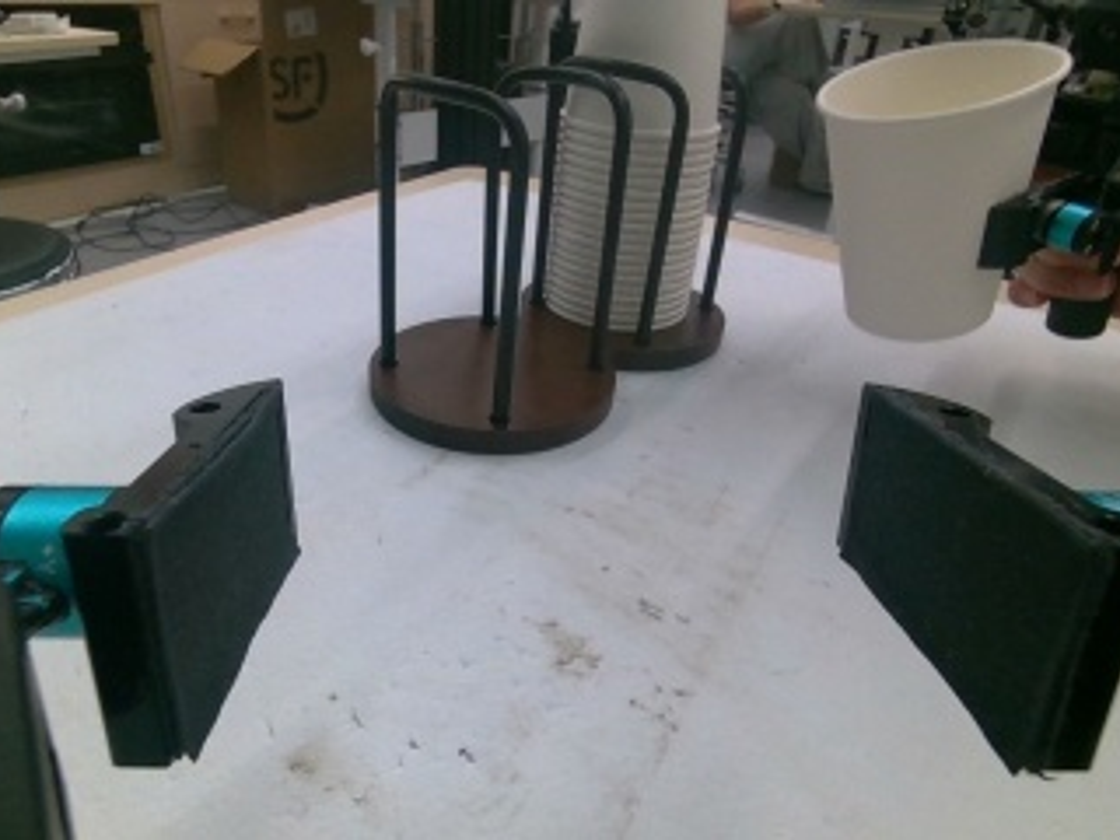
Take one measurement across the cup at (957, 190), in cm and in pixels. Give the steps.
Physical span ≈ 10.5 cm
Edge pixels: (939, 48), (975, 325)
Span in pixels = √((975 - 939)² + (325 - 48)²) = 279 px
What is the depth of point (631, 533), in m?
0.255
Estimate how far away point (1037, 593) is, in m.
0.069
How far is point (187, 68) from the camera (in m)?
2.381
